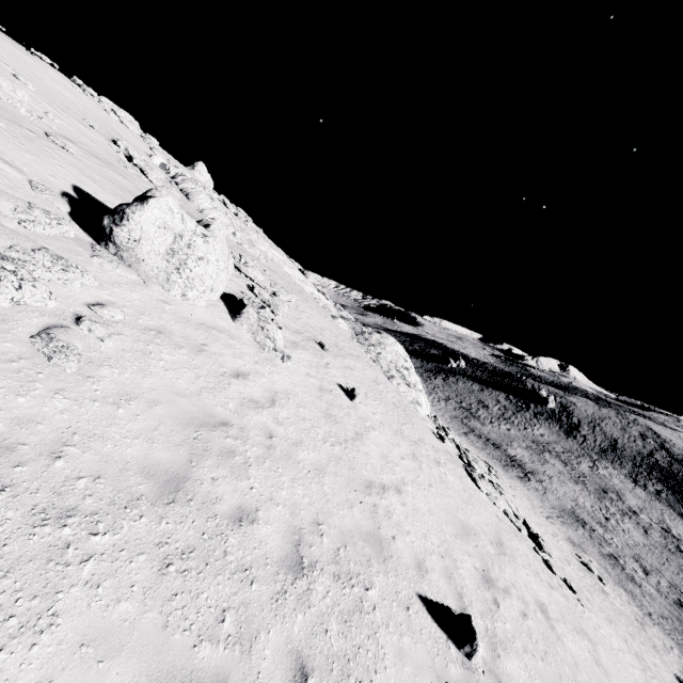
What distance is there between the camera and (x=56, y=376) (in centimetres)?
522

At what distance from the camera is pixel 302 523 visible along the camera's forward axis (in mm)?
6105

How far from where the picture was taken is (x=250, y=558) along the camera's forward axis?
490 centimetres

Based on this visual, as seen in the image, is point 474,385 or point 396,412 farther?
point 474,385

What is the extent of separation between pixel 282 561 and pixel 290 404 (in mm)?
4595

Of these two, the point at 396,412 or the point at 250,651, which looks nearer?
the point at 250,651

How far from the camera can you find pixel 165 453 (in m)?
5.45

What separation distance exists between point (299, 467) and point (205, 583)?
10.6 feet

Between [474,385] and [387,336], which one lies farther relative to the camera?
[474,385]

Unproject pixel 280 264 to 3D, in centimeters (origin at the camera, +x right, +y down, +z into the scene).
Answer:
(-483, -609, 2686)

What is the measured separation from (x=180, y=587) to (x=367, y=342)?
69.1 feet

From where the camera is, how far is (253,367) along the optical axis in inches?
386

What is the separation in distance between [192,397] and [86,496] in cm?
293

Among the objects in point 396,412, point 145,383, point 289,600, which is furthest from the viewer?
point 396,412

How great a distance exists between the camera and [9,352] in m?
4.98

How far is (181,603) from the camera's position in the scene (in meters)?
3.90

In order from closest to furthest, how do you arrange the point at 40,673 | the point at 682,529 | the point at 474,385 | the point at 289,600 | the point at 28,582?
the point at 40,673, the point at 28,582, the point at 289,600, the point at 682,529, the point at 474,385

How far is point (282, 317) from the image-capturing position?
1557 cm

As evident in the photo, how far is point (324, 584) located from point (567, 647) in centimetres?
812

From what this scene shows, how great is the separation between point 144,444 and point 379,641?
461 centimetres

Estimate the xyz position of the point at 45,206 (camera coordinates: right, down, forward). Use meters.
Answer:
(-7.61, -3.47, 8.77)

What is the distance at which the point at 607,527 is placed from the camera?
126ft

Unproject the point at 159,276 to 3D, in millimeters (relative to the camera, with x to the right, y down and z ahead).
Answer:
(-5087, -1805, 9547)
